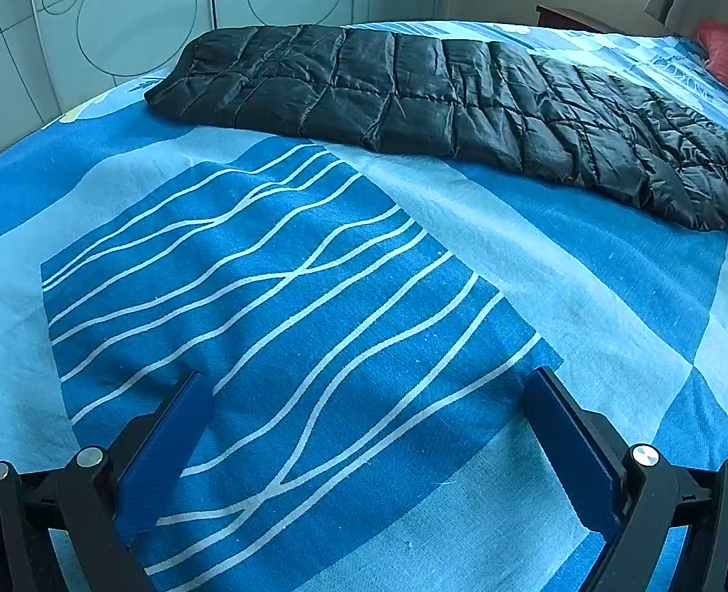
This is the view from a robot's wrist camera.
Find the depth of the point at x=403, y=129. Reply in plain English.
It's 18.4 centimeters away.
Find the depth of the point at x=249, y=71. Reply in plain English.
It's 21.0 centimeters away.
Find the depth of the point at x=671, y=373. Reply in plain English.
It's 11.4 centimeters away.
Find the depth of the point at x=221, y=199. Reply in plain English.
It's 15.7 centimeters away.
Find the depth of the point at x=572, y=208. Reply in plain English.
It's 17.1 centimeters away.
